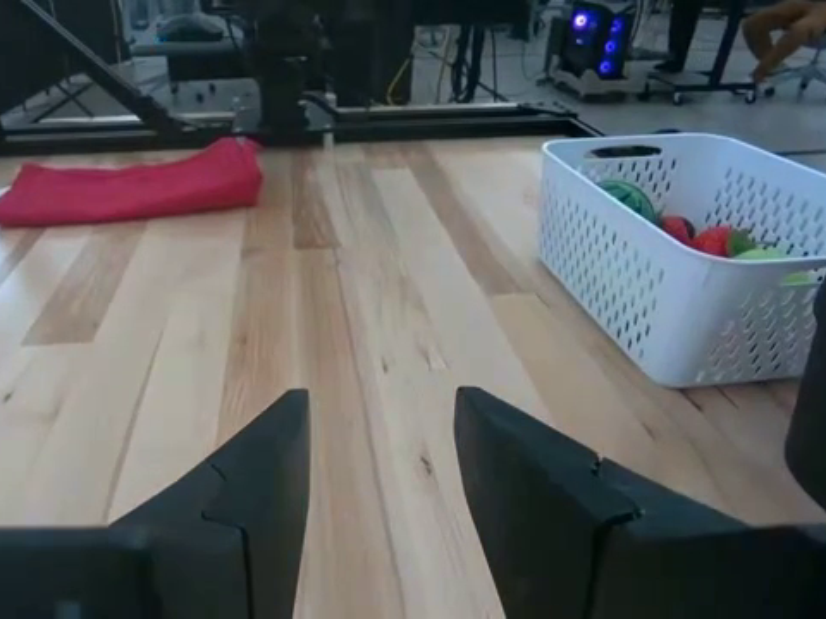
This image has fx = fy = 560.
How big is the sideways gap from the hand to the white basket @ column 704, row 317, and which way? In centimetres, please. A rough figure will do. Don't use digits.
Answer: Right by eighteen centimetres
